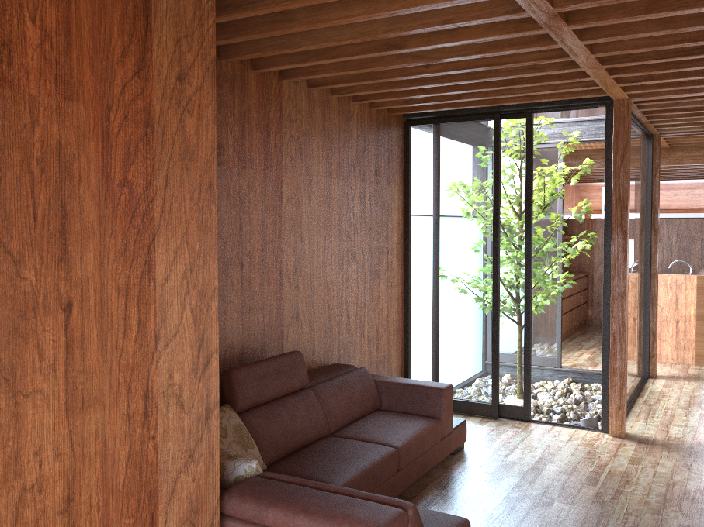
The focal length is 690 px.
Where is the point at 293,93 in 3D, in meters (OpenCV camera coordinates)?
(-0.35, -1.01, 4.05)

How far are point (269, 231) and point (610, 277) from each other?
95.5 inches

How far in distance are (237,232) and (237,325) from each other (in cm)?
49

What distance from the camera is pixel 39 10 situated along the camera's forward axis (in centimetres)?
162

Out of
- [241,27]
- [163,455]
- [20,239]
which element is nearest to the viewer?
[20,239]

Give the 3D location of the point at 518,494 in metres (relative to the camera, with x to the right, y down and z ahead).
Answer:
(0.89, 1.25, 3.73)

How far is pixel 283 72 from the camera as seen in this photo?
394 centimetres

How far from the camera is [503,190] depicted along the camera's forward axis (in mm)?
5116

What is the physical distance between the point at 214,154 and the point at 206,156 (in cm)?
4

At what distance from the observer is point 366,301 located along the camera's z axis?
4933 millimetres

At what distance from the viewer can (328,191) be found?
14.5ft

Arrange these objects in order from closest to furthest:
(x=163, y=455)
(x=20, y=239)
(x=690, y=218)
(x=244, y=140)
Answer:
1. (x=20, y=239)
2. (x=163, y=455)
3. (x=244, y=140)
4. (x=690, y=218)

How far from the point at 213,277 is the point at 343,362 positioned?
2.57m

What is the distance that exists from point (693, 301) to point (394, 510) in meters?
6.01

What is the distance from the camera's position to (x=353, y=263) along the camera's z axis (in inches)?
187

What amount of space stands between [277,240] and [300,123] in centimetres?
74

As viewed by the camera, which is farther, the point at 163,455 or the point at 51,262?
the point at 163,455

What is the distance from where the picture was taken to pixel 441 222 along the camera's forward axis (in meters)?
5.32

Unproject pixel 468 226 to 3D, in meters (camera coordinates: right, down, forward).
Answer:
(0.88, -0.28, 5.21)

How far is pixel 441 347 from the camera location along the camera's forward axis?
537 centimetres

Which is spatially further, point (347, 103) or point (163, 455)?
point (347, 103)

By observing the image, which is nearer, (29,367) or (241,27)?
(29,367)

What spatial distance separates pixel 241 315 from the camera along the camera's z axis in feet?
12.0
